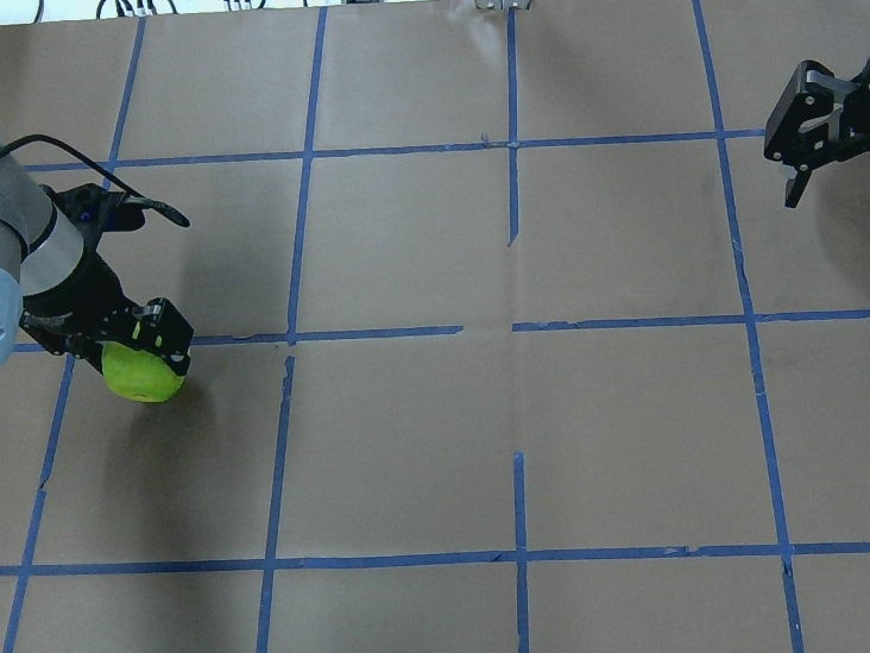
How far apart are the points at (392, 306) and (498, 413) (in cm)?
16.9
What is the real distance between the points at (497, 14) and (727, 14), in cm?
29.0
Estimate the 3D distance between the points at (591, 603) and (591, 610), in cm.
0.6
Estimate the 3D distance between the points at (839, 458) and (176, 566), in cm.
64.9
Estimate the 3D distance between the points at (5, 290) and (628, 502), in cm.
55.1
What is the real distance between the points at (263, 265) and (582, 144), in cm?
39.6
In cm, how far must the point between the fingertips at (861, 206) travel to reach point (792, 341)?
32.7
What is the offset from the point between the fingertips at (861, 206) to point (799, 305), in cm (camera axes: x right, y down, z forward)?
7.5, 5.2, 32.1
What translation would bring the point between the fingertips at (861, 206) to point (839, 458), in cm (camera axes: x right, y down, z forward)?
9.0, 20.4, 25.2
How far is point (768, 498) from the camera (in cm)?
79.6
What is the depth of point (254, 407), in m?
0.865
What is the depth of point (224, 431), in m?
0.857
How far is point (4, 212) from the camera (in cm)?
56.8
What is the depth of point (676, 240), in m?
0.917
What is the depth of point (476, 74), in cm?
103.1
